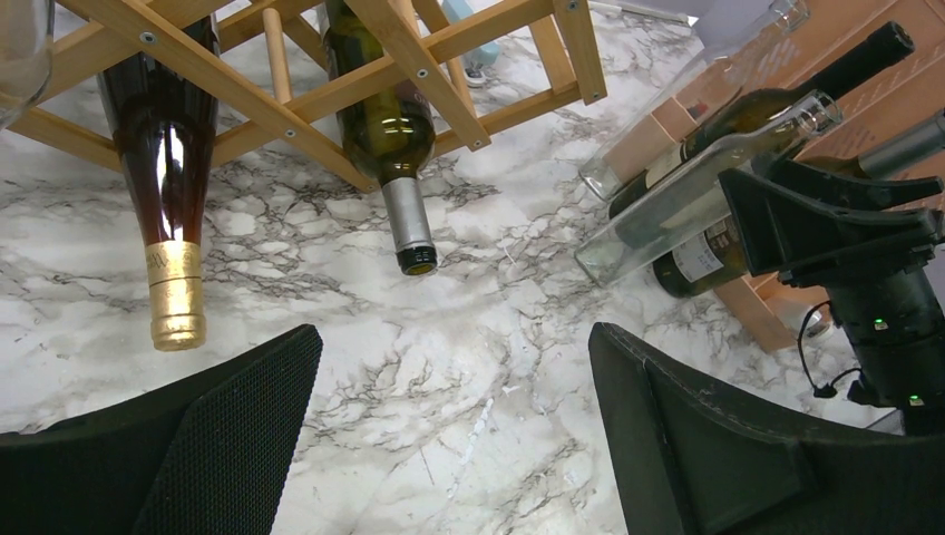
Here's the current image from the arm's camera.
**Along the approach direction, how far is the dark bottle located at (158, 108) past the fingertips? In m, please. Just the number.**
0.189

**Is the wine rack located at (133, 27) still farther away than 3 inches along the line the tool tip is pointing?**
yes

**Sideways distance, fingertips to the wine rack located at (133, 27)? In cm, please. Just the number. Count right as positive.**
-16.3

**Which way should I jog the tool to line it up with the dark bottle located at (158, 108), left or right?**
left

